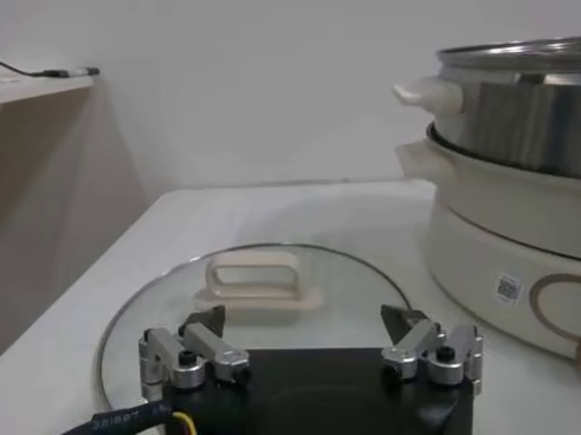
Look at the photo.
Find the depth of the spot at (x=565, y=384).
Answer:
28.0 centimeters
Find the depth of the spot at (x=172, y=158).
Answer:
69.7 centimeters
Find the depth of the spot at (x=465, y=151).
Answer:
30.7 centimeters
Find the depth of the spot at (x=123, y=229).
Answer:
75.7 centimeters
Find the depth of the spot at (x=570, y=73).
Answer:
22.8 centimeters
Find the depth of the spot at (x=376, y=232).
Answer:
51.5 centimeters
